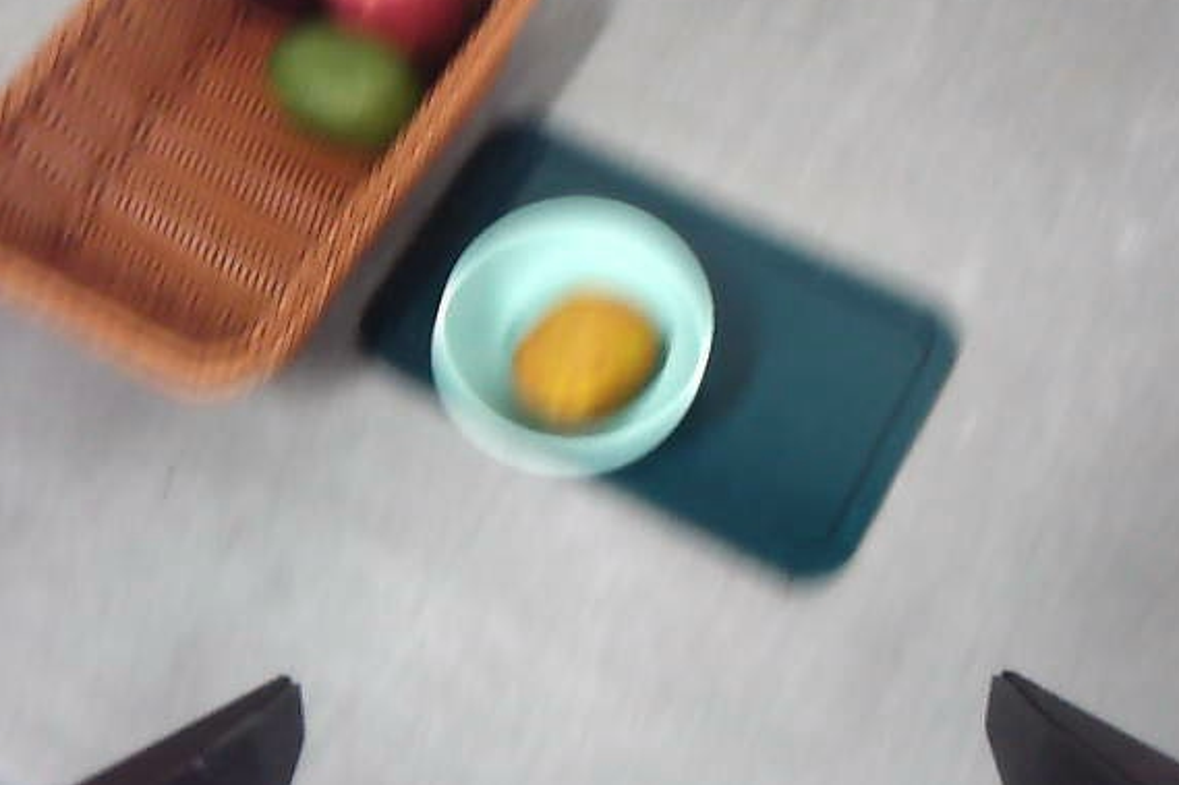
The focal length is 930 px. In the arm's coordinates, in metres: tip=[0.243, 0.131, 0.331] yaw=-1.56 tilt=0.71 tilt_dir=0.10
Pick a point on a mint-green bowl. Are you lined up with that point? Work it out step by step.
Mint-green bowl: at (552, 249)
Spot straight below the gripper: (690, 775)
Offset right in the image ≈ -0.062 m
Offset up in the image ≈ 0.229 m
Image right, in the arm's axes = (cos(yaw), sin(yaw)) = (cos(-1.56), sin(-1.56)) = (0.011, -1.000)
Image up, in the arm's axes = (-sin(yaw), cos(yaw)) = (1.000, 0.011)
Move = offset right × image right + offset up × image up = -0.062 × (0.011, -1.000) + 0.229 × (1.000, 0.011) = (0.228, 0.065) m
Goal = tip + move = (0.243, 0.131) + (0.228, 0.065) = (0.471, 0.196) m
Length of the move = √(0.228² + 0.065²) = 0.237 m
Lined up (within 0.02 m)? 0.237 ≥ 0.02, so no
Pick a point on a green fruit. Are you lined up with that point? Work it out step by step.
Green fruit: at (344, 83)
Spot straight below the gripper: (690, 775)
Offset right in the image ≈ -0.159 m
Offset up in the image ≈ 0.304 m
Image right, in the arm's axes = (cos(yaw), sin(yaw)) = (cos(-1.56), sin(-1.56)) = (0.011, -1.000)
Image up, in the arm's axes = (-sin(yaw), cos(yaw)) = (1.000, 0.011)
Move = offset right × image right + offset up × image up = -0.159 × (0.011, -1.000) + 0.304 × (1.000, 0.011) = (0.302, 0.162) m
Goal = tip + move = (0.243, 0.131) + (0.302, 0.162) = (0.545, 0.293) m
Length of the move = √(0.302² + 0.162²) = 0.343 m
Lined up (within 0.02 m)? 0.343 ≥ 0.02, so no
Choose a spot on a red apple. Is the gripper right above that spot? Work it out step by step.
Red apple: at (417, 17)
Spot straight below the gripper: (690, 775)
Offset right in the image ≈ -0.127 m
Offset up in the image ≈ 0.341 m
Image right, in the arm's axes = (cos(yaw), sin(yaw)) = (cos(-1.56), sin(-1.56)) = (0.011, -1.000)
Image up, in the arm's axes = (-sin(yaw), cos(yaw)) = (1.000, 0.011)
Move = offset right × image right + offset up × image up = -0.127 × (0.011, -1.000) + 0.341 × (1.000, 0.011) = (0.340, 0.131) m
Goal = tip + move = (0.243, 0.131) + (0.340, 0.131) = (0.583, 0.262) m
Length of the move = √(0.340² + 0.131²) = 0.364 m
Lined up (within 0.02 m)? 0.364 ≥ 0.02, so no
